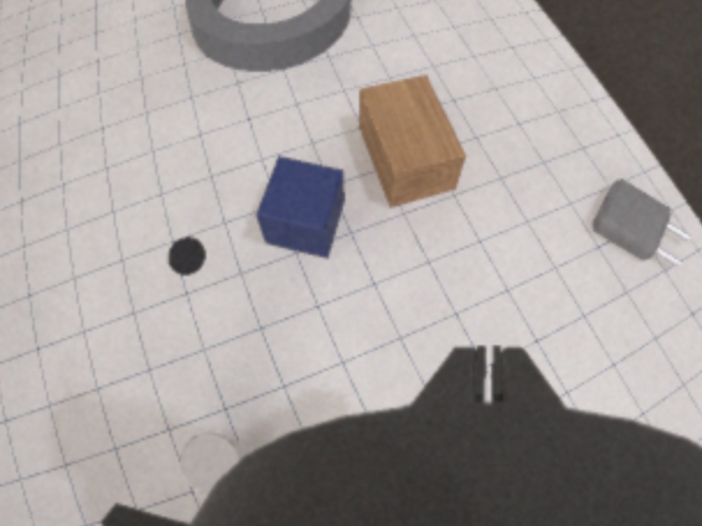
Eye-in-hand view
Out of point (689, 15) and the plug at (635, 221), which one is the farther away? Point (689, 15)
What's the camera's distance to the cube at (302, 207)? 24.4 centimeters
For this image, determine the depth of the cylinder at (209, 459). 19.0 centimeters
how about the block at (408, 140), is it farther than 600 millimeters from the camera No
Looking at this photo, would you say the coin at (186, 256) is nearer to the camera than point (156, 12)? Yes
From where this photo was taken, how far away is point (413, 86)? 27.1 centimeters
